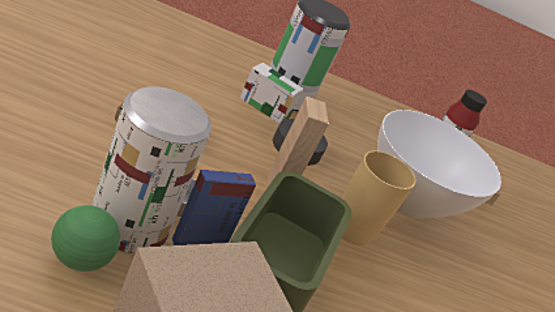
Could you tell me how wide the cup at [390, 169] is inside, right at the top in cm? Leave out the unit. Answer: 5.1
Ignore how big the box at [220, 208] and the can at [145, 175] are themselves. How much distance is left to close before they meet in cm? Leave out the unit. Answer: 0.4
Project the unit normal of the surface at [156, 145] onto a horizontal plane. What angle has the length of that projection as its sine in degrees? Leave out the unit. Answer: 89
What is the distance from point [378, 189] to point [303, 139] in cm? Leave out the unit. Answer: 8.3
